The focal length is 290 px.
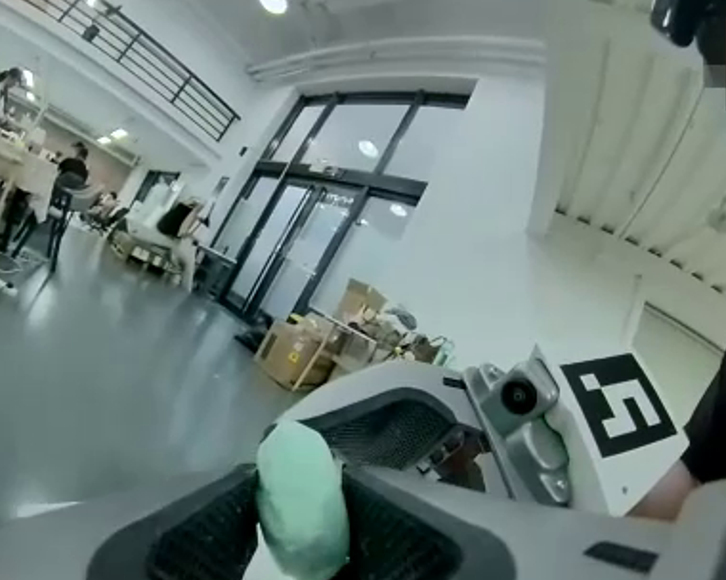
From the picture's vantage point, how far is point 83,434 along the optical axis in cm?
60.9

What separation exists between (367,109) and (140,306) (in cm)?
450.8

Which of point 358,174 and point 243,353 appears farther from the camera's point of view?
point 358,174

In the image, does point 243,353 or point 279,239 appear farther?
point 279,239

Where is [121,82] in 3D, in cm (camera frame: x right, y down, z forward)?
(-370.7, -364.9, 327.4)

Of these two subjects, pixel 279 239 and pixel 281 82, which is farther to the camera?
pixel 281 82

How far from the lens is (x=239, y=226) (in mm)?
4707

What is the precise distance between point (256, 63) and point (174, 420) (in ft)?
22.750

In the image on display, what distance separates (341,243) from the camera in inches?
151.85

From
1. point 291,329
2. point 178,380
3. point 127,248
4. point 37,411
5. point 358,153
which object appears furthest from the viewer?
point 358,153

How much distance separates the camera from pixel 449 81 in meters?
3.801

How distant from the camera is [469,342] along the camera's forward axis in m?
2.591

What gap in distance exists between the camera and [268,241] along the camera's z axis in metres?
4.354

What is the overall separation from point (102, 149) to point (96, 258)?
608.0cm

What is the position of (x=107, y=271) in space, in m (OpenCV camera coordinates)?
(-2.690, -0.278, 2.370)

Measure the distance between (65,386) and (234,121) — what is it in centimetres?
637.1

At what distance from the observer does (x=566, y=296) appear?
240.7cm

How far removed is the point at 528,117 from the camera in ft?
10.023

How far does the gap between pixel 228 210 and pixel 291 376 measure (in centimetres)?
388.8

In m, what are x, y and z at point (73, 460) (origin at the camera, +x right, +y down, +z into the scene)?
(-0.852, 0.507, 0.503)

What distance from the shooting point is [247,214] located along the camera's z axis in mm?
4719

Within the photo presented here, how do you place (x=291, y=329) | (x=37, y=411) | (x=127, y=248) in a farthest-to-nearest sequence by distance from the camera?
(x=127, y=248) > (x=291, y=329) > (x=37, y=411)

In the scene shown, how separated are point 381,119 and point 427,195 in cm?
204.6
